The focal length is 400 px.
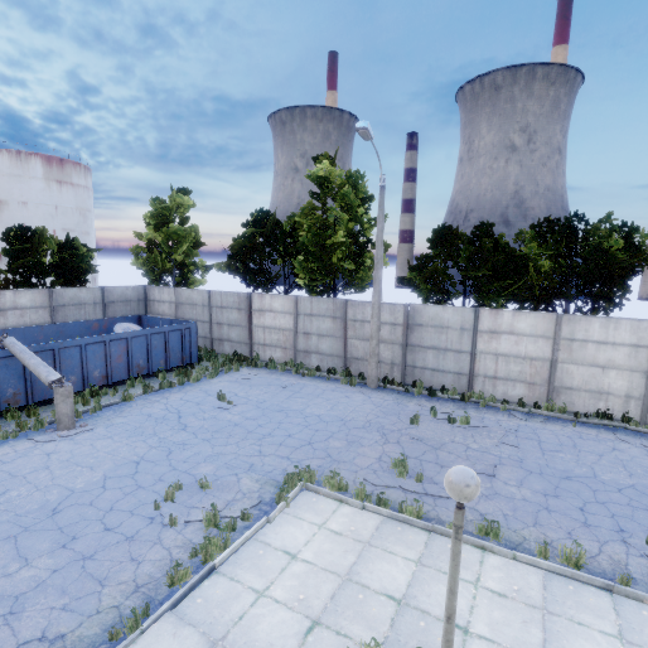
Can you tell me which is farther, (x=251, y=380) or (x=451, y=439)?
(x=251, y=380)

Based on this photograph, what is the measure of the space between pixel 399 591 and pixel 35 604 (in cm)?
571

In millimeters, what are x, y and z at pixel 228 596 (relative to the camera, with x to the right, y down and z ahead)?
(-1528, 4386, 6337)

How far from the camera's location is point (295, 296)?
20.6 m

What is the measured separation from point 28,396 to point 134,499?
786cm

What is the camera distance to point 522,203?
80862 millimetres

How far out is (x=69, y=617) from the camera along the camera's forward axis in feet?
19.2

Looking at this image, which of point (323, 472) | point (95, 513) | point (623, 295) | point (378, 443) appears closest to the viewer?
point (95, 513)

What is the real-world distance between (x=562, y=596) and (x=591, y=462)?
6083mm

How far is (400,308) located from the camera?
703 inches

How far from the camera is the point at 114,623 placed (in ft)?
19.0

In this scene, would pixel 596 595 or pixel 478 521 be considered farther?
pixel 478 521

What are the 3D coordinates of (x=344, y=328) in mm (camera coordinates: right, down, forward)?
(992, 256, 19503)

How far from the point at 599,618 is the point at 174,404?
13343 mm

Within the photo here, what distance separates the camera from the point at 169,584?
6430 mm

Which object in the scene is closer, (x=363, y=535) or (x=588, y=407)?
(x=363, y=535)

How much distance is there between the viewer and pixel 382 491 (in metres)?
9.58

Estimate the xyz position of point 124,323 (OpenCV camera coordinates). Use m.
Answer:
(-10.28, 0.01, 20.58)

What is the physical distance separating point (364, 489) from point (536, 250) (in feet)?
51.8

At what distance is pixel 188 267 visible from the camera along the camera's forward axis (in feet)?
90.2

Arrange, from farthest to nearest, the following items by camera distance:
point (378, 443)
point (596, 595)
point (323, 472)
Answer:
point (378, 443)
point (323, 472)
point (596, 595)

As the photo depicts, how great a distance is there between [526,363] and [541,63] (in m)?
86.0

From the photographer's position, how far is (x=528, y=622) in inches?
240
